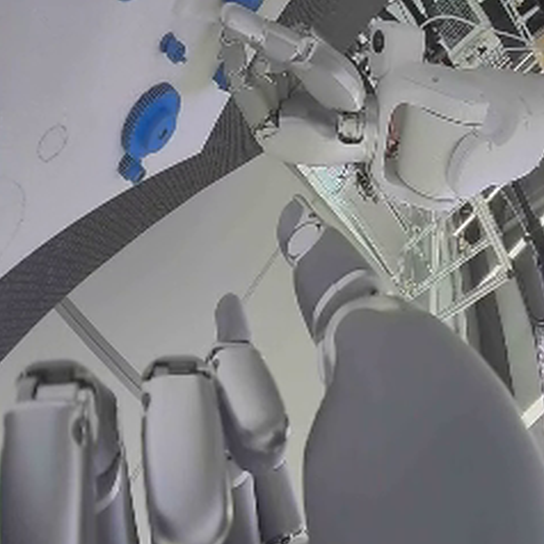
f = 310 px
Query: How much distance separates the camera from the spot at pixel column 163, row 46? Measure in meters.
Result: 0.222 m.
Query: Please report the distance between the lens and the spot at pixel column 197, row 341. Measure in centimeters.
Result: 123.2 cm.
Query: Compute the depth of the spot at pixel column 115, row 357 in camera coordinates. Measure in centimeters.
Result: 102.6 cm.
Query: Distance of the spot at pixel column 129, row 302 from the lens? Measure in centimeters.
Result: 112.6 cm.
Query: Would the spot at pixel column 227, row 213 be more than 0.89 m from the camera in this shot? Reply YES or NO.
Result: YES.
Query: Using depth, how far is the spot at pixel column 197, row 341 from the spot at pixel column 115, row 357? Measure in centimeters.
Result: 33.4 cm.
